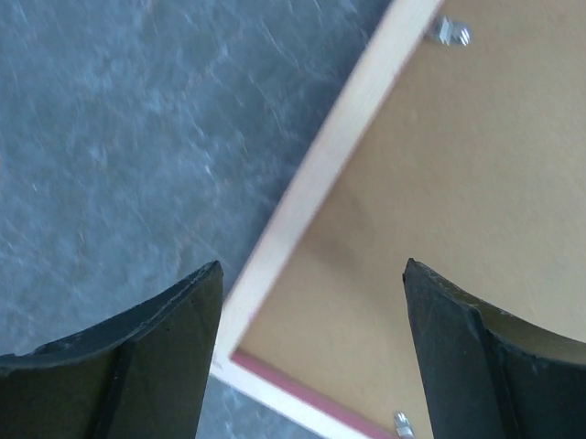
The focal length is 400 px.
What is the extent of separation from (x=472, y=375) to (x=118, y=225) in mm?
196

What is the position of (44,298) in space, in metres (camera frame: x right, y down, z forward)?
(-0.152, 0.049, 0.253)

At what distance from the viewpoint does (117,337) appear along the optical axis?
0.082m

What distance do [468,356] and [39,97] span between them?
8.88 inches

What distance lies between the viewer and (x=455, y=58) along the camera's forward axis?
159 mm

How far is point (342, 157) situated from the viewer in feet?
0.563

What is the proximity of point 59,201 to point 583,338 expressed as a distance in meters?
0.280

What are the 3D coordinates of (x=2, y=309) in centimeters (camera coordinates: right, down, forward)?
(-18.4, 5.7, 26.3)

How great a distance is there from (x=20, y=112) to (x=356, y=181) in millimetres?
176

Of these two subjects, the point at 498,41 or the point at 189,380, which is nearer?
the point at 189,380

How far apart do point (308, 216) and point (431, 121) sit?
68 mm

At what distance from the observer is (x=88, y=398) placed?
0.064 metres

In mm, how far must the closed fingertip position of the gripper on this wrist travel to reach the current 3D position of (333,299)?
60

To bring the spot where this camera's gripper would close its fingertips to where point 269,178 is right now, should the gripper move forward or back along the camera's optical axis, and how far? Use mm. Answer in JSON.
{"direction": "forward", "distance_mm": 48}

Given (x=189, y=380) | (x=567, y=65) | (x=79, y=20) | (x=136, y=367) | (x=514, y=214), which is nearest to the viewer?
(x=136, y=367)

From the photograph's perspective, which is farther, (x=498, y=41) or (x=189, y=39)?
(x=189, y=39)

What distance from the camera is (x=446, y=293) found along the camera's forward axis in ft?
0.346

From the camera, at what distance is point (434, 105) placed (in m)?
0.166

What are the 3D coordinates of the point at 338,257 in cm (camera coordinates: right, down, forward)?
(2.3, 1.9, 19.5)

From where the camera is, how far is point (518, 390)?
63 mm

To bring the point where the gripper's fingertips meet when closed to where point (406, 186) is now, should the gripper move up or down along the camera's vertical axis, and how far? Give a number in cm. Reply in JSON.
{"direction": "up", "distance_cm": 3.4}

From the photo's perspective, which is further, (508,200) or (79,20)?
(79,20)

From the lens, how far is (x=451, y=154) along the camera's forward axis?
16.9cm

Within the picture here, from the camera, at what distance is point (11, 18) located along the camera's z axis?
19.6cm

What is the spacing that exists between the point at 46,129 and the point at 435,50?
0.195 metres

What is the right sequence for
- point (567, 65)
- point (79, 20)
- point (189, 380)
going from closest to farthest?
point (189, 380), point (567, 65), point (79, 20)

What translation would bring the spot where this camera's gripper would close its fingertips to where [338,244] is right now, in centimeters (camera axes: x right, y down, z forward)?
(1.4, -0.7, 4.5)
